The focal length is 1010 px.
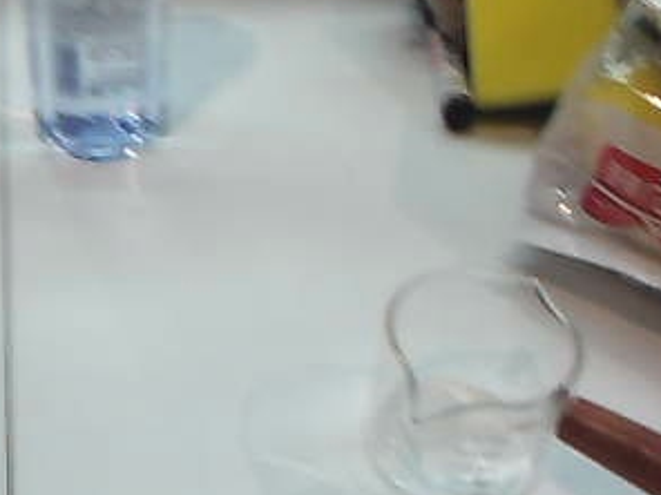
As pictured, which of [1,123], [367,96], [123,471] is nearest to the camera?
[123,471]

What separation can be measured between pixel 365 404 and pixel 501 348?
60 millimetres

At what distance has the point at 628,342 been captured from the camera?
40.2 cm

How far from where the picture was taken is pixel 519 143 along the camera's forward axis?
0.496 meters

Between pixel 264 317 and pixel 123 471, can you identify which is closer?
pixel 123 471

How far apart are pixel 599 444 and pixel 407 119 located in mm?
233

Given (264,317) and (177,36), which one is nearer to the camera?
(264,317)

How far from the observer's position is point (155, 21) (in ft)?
1.388

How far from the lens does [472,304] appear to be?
40.7 centimetres

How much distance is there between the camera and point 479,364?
380 mm

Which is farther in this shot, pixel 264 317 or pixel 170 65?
pixel 170 65

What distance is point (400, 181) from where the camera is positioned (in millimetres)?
464

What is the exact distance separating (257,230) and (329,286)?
1.68 inches

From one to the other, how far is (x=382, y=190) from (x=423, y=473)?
153mm

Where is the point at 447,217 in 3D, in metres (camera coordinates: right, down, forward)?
(0.051, -0.013, 0.449)

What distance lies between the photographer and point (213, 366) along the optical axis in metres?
0.368

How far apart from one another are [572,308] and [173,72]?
0.233 meters

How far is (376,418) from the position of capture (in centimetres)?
35.9

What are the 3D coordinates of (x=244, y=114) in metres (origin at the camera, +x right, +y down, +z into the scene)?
(-0.042, -0.065, 0.492)

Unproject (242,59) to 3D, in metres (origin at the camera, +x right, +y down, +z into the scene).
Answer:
(-0.046, -0.100, 0.531)

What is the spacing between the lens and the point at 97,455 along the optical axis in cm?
33.2

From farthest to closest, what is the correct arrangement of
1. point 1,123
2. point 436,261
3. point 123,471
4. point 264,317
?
point 1,123 > point 436,261 > point 264,317 > point 123,471

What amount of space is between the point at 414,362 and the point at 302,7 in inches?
10.78
